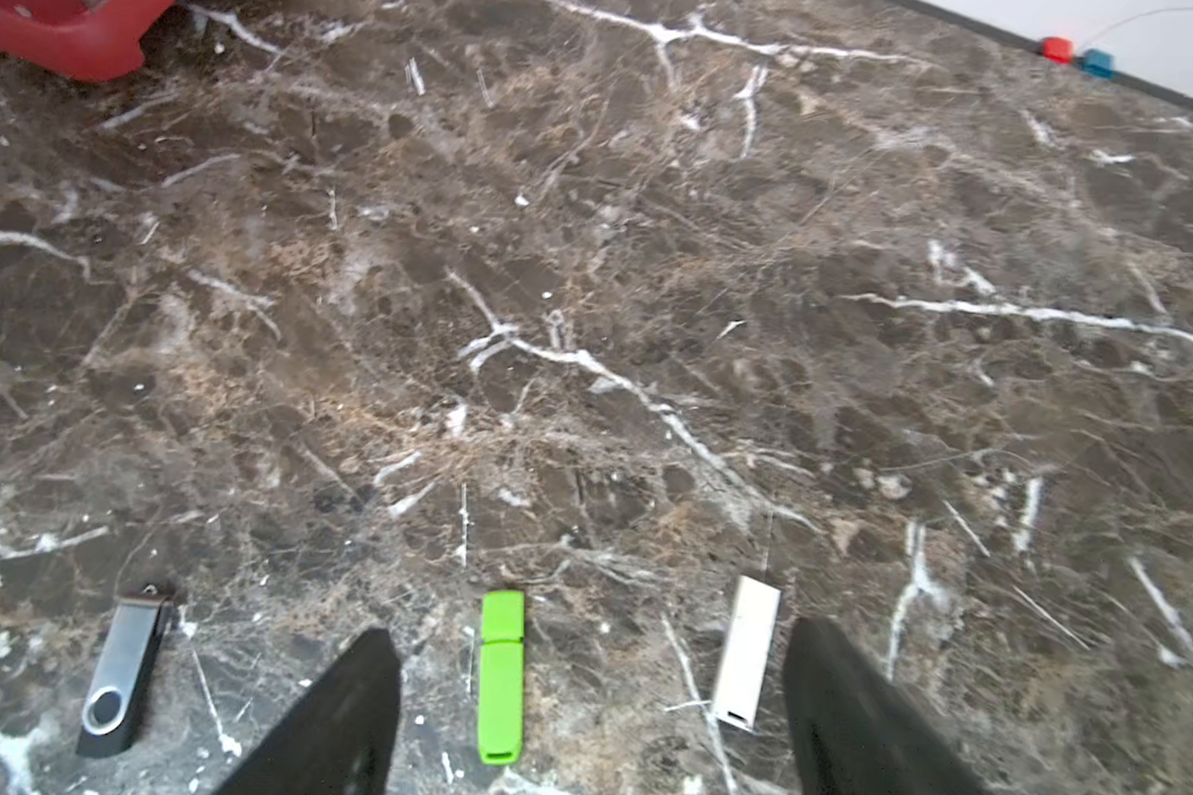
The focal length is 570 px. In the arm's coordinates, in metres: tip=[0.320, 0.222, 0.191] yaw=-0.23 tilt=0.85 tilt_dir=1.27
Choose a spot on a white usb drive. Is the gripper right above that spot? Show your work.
White usb drive: pixel (746, 649)
Going straight down, the gripper lands at: (565, 604)
Error right in the image ≈ 0.081 m
Error up in the image ≈ -0.016 m
Image right, in the arm's axes = (cos(yaw), sin(yaw)) = (cos(-0.23), sin(-0.23)) = (0.974, -0.228)
Image up, in the arm's axes = (-sin(yaw), cos(yaw)) = (0.228, 0.974)
Move = error right · image right + error up · image up = 0.081 · (0.974, -0.228) + (-0.016) · (0.228, 0.974) = (0.075, -0.034) m
New position = tip + move = (0.320, 0.222) + (0.075, -0.034) = (0.395, 0.188) m
Length of the move = √(0.075² + (-0.034)²) = 0.082 m
Lined up (within 0.02 m)? 0.082 ≥ 0.02, so no
